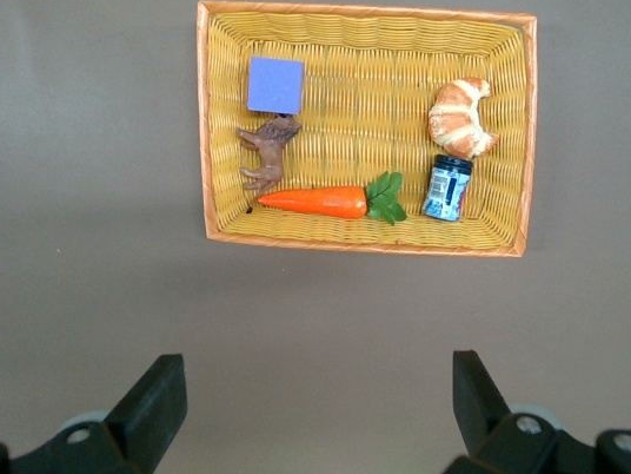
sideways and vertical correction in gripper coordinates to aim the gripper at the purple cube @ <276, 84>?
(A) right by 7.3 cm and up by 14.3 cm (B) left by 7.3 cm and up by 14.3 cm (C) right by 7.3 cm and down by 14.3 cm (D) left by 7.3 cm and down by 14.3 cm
B
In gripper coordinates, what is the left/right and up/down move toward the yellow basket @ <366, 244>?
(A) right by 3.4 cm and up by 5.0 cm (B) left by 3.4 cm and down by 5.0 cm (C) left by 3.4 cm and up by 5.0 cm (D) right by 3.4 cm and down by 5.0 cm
D
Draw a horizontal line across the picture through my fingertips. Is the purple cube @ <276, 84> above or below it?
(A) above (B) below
A
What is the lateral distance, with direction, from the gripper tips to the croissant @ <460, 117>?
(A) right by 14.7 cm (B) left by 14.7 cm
A
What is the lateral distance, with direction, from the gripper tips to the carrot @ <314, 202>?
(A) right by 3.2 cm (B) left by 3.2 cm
B
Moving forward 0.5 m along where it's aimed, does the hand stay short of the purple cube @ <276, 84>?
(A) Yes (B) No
B
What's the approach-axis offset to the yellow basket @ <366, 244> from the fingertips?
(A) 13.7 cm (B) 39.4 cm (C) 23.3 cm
B
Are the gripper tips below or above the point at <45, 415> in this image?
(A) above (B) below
A
